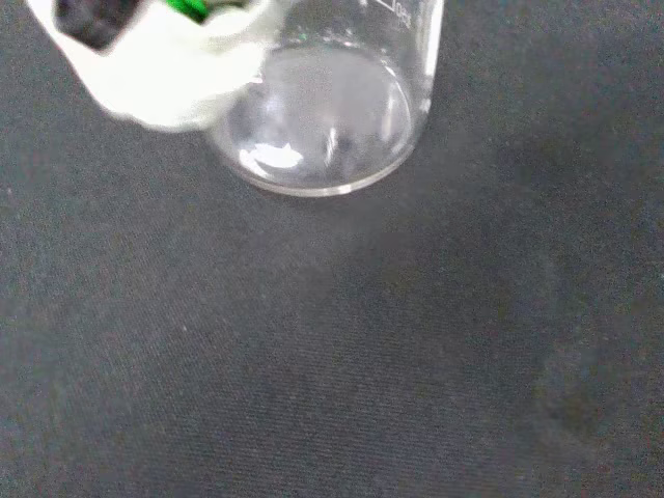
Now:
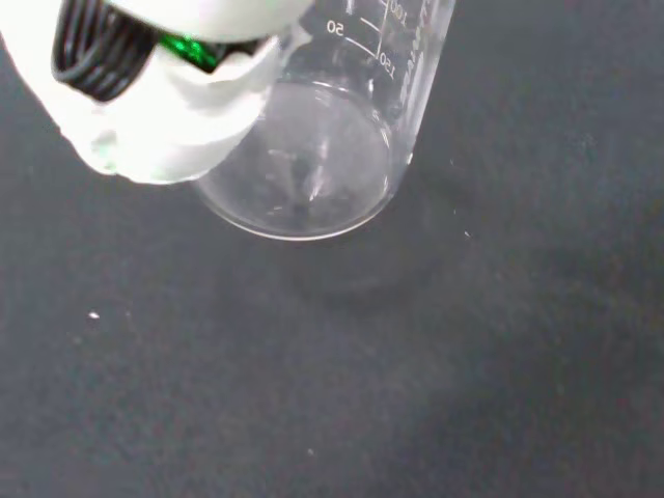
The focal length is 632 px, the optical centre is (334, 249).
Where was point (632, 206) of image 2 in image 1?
[548, 92]
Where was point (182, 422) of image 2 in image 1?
[61, 304]
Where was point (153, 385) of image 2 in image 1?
[33, 266]
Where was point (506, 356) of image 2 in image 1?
[399, 242]
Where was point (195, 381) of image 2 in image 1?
[78, 263]
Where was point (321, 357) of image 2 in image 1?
[211, 241]
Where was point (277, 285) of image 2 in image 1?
[172, 168]
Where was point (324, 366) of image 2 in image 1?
[214, 250]
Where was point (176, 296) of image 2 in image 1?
[64, 176]
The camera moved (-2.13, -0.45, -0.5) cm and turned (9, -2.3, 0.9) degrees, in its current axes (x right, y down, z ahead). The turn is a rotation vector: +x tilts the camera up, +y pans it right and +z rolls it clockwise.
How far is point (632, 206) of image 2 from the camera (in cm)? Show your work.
In image 1: (548, 92)
Lens distortion: small
Corrected for the turn = (548, 92) rotated by (-9, 2.3, -0.9) degrees = (569, 189)
Disparity in x = 569 - 632 = -63 px
Pixels from centre = 569 - 334 = 235 px
Depth = (focal length * move right - pixels from centre * move ahead) / disparity = (632 * (-2.13) - 235 * (-0.5)) / (-63) = (-1346.16 - (-117.5)) / (-63) = -1228.66 / (-63) = 19.5 cm
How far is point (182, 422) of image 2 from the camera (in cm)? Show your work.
In image 1: (61, 304)
Lens distortion: small
Corrected for the turn = (61, 304) rotated by (-9, 2.3, -0.9) degrees = (85, 409)
Disparity in x = 85 - 182 = -97 px
Pixels from centre = 85 - 334 = -249 px
Depth = (focal length * move right - pixels from centre * move ahead) / disparity = (632 * (-2.13) - (-249) * (-0.5)) / (-97) = (-1346.16 - 124.5) / (-97) = -1470.66 / (-97) = 15.2 cm
